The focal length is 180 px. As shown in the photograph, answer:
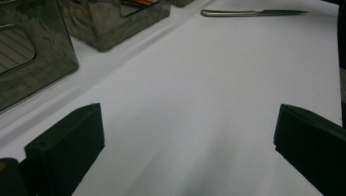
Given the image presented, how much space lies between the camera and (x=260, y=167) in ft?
0.47

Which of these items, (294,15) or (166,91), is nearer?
(166,91)

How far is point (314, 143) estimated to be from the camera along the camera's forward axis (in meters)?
0.07

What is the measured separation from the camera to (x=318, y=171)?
0.218 feet

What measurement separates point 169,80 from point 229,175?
11.0cm

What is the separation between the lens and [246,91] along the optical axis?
197 mm

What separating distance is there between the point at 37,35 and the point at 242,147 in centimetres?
19.5

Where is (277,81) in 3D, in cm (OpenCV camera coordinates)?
(12.8, -2.0, 21.5)

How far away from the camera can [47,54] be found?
0.513 feet

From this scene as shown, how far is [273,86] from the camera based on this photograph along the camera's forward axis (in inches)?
8.18

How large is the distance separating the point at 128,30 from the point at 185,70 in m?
0.09

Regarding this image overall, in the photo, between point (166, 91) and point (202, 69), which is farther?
point (202, 69)

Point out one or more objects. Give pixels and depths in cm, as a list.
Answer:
- knife (252, 13): 32.9 cm

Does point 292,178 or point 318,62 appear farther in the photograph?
point 318,62

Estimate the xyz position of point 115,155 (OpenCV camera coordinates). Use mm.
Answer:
(-44, 44, 136)

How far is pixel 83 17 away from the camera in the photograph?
0.634 ft

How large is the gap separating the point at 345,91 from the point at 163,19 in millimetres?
269

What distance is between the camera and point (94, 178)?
12.4 centimetres
